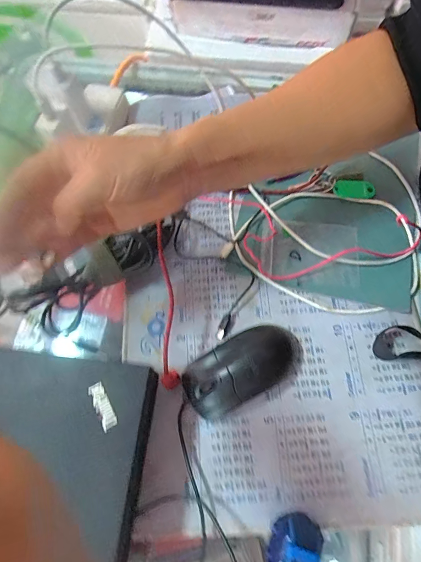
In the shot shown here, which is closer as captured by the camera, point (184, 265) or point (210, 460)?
point (210, 460)

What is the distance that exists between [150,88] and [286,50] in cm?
21.5

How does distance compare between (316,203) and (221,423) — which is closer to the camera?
(221,423)

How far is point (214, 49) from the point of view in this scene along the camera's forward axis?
52.6cm

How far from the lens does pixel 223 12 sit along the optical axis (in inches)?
19.42

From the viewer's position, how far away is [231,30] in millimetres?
518

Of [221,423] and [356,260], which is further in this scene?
[356,260]

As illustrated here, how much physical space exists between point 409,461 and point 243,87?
1.508 feet

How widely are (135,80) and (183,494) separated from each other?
500 millimetres

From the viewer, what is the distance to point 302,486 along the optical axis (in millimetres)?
293

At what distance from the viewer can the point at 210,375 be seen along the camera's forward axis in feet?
1.004

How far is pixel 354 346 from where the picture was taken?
13.13 inches

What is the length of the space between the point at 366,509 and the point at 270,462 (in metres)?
0.084

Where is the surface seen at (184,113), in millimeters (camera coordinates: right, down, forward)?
(-34, -215, 441)

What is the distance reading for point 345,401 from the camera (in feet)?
1.039

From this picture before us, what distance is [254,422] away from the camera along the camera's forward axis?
31.4 centimetres

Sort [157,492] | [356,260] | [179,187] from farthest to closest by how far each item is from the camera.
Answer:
[356,260] > [157,492] > [179,187]

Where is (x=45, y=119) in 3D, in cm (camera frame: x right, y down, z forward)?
(-16.4, -16.0, 34.0)

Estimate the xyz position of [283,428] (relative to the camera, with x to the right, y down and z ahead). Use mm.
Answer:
(67, 134, 311)

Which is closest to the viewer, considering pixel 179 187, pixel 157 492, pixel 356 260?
pixel 179 187

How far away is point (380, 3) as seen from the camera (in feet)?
2.872

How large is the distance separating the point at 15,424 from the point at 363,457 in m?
0.285

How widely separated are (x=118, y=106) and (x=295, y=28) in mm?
296
